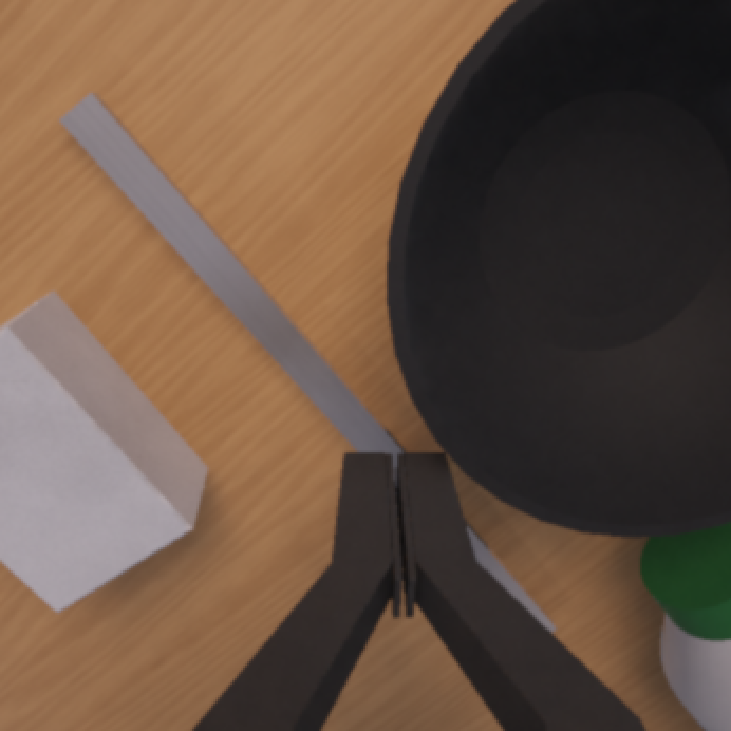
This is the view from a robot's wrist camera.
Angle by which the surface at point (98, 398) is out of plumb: 0°
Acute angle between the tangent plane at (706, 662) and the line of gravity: 29°
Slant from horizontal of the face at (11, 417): 0°
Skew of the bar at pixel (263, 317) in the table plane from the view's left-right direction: 53°
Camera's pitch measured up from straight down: 23°
